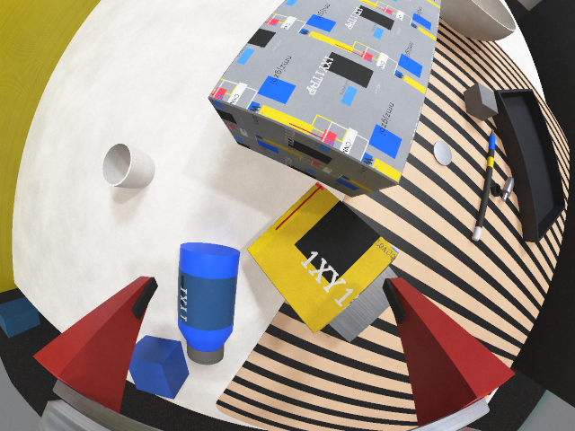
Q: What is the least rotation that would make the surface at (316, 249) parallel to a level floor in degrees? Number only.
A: 30
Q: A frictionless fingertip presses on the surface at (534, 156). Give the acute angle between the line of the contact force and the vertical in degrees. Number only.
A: 0
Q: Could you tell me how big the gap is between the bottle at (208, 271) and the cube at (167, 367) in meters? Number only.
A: 0.020
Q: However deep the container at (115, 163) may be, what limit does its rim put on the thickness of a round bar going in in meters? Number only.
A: 0.031
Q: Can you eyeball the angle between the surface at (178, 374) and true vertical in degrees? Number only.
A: 0
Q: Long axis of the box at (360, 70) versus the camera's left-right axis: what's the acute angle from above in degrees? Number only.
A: 64
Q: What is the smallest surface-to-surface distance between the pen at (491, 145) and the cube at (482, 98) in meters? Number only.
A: 0.015
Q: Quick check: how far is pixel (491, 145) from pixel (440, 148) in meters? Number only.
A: 0.082
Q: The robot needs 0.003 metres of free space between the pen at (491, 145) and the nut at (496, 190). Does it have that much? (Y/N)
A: Y.
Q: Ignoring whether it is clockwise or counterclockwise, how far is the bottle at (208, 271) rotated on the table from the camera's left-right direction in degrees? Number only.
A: 82
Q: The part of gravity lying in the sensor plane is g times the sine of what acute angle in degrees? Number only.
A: 1
